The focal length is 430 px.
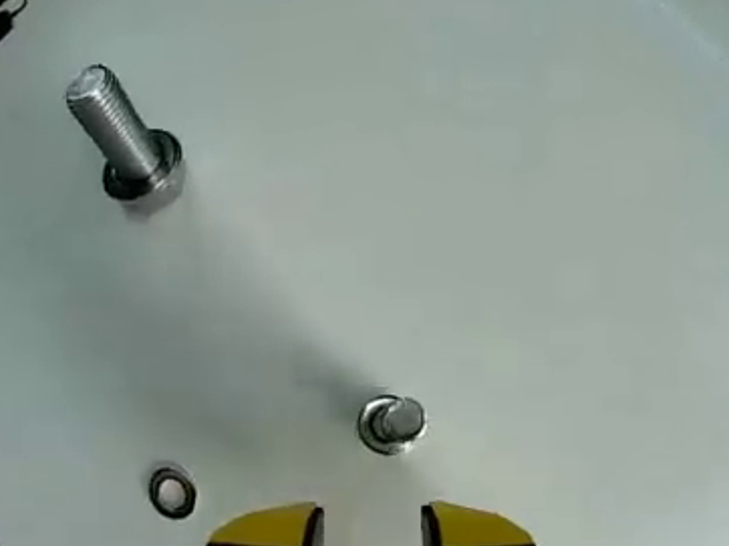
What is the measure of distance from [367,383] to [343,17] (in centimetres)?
20.2

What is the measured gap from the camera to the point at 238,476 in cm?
13.0

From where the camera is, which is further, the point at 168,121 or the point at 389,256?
the point at 168,121

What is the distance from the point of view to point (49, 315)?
0.15m

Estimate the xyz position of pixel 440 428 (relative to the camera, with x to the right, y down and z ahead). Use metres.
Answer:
(0.026, 0.053, 0.138)

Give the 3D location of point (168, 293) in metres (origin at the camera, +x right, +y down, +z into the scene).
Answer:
(-0.076, 0.006, 0.153)

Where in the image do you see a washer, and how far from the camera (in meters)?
[172, 494], 0.125 meters

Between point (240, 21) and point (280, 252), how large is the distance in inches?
6.31

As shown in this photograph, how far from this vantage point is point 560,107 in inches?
7.71

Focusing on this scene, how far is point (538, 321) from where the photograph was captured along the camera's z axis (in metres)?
0.15

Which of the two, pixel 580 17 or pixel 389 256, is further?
pixel 580 17

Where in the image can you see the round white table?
[528, 144]

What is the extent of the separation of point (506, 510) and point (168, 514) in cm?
12.2

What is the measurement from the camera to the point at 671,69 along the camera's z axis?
8.91 inches

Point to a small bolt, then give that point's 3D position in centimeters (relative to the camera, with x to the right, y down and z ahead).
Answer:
(391, 424), at (0.9, 4.8, 13.1)

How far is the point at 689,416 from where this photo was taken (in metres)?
0.14

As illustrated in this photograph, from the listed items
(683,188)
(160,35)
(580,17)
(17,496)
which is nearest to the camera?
(17,496)

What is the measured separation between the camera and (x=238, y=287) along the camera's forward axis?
0.15 m

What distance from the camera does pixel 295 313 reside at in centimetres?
15.2

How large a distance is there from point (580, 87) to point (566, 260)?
117 millimetres

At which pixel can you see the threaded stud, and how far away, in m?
(129, 140), 0.134 m
